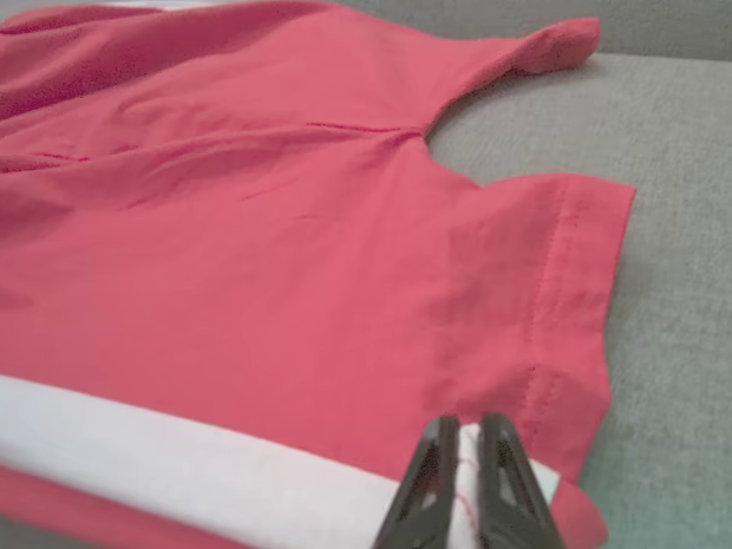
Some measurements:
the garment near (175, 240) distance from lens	213 millimetres
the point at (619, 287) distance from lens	173 millimetres
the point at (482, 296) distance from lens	151 millimetres
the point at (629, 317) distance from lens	164 millimetres
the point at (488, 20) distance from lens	425 millimetres
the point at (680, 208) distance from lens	192 millimetres
